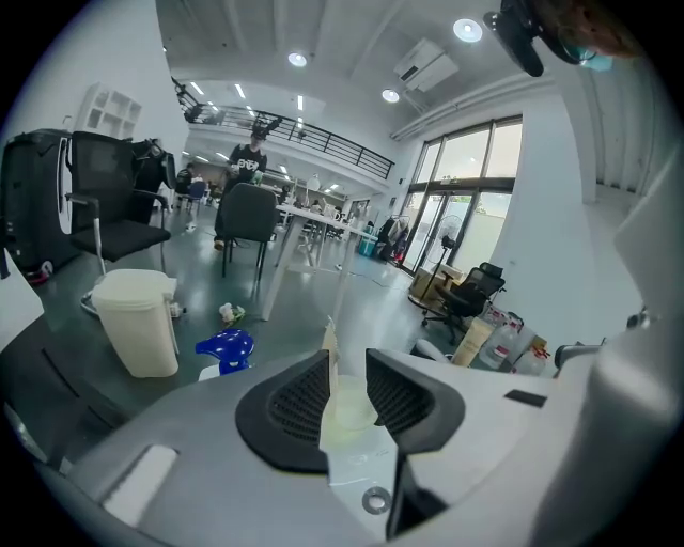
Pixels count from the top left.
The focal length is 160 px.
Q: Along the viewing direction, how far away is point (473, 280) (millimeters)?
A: Around 1838 millimeters.
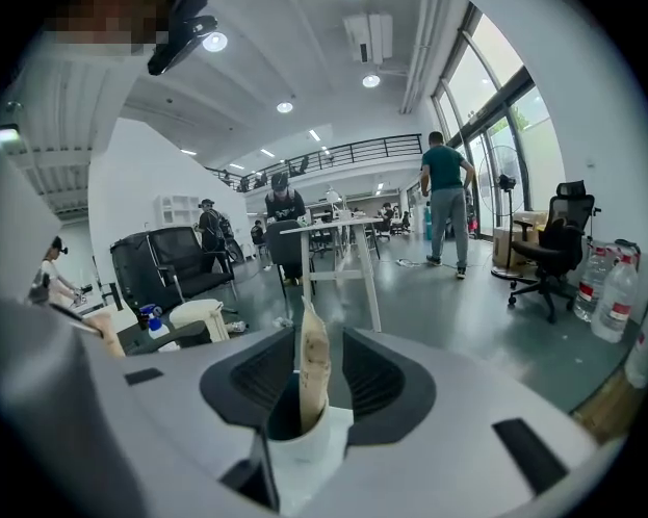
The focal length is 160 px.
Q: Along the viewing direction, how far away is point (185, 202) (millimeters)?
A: Around 2620 millimeters.
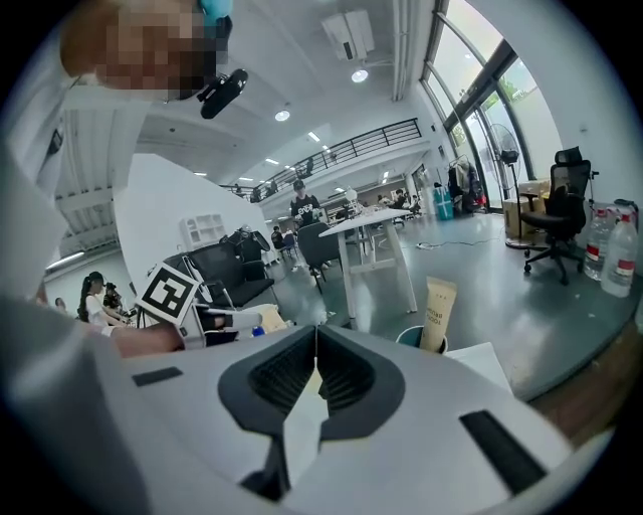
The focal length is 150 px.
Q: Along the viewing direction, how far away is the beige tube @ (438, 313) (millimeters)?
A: Around 178 millimeters.
